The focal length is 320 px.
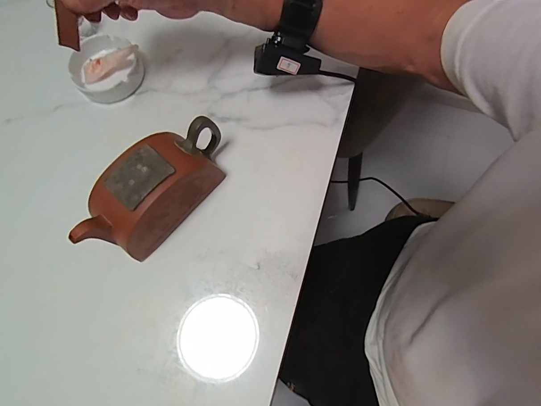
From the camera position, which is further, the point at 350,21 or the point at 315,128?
the point at 315,128

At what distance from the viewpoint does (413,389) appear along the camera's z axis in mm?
338

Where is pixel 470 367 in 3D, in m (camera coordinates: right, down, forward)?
(0.177, 0.145, 0.281)

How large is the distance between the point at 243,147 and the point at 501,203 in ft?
0.886

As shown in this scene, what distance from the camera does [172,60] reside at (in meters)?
0.435

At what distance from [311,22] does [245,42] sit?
0.142 meters

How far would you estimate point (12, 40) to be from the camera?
48.0 cm

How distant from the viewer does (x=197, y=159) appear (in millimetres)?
323

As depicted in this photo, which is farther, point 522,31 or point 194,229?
point 194,229

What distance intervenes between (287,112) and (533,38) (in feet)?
0.797

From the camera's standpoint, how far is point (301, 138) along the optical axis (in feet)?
1.285

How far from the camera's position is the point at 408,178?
3.744ft

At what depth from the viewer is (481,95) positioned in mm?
278

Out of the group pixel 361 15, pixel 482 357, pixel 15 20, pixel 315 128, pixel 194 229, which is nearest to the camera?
pixel 482 357

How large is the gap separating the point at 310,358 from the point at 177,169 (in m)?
0.382

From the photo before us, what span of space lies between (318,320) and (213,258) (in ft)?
0.897

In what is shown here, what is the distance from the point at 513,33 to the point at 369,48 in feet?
0.412

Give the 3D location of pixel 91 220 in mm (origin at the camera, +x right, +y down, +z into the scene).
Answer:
(-164, 16, 291)

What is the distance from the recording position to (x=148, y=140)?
30.9cm

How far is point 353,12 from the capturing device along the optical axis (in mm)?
302

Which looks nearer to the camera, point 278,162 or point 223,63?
point 278,162

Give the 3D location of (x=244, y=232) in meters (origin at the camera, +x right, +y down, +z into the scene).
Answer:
(-0.030, 0.033, 0.357)

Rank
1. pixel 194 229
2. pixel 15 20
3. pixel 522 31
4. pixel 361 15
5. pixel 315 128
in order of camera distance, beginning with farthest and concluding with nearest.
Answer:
1. pixel 15 20
2. pixel 315 128
3. pixel 194 229
4. pixel 361 15
5. pixel 522 31
